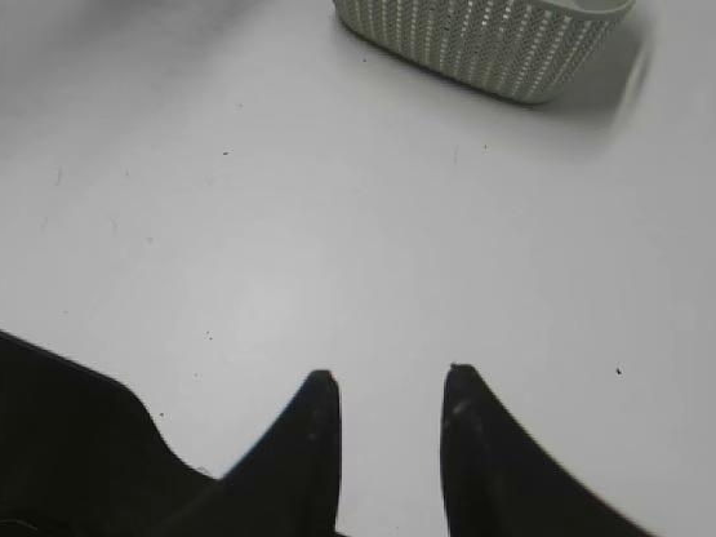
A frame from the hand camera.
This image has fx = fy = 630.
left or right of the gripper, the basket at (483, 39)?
right
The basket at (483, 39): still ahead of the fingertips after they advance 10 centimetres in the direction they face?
yes
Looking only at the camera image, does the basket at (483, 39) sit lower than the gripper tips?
no
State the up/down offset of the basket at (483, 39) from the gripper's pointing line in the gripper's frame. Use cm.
5 up
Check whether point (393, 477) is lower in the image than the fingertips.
yes
